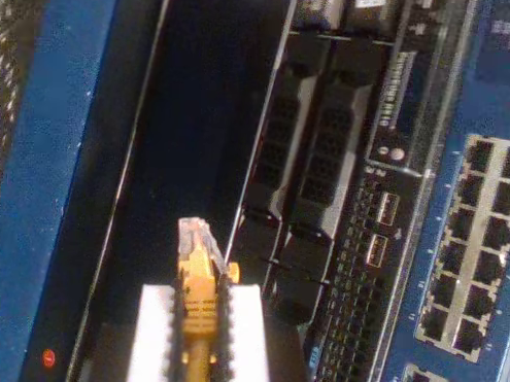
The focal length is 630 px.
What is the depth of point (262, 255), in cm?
29.5
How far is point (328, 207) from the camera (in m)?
0.278
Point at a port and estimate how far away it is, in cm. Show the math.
Position in the image: (378, 242)
Opposite edges: (372, 264), (380, 236)
Size in the image = sqrt((380 - 372)^2 + (264 - 236)^2) = 29 px
True size: about 1.3 cm
Distance = focal length * true size / size in the image = 630 * 1.3 / 29 = 28.2 cm
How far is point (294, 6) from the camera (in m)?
0.305
